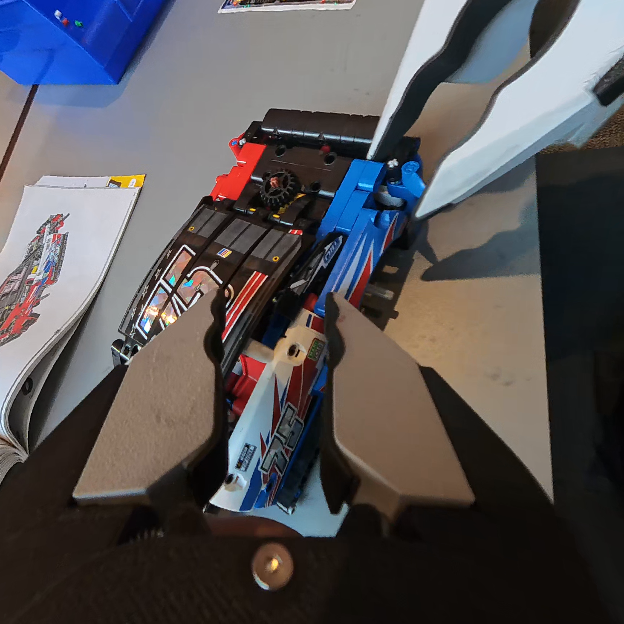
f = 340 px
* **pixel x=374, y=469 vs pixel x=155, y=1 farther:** Pixel x=155, y=1
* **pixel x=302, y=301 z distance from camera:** 15.3 cm
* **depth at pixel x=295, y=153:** 18.8 cm
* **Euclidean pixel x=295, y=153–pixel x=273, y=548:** 18.3 cm
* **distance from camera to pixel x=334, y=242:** 15.7 cm
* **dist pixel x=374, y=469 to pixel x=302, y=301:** 9.5 cm
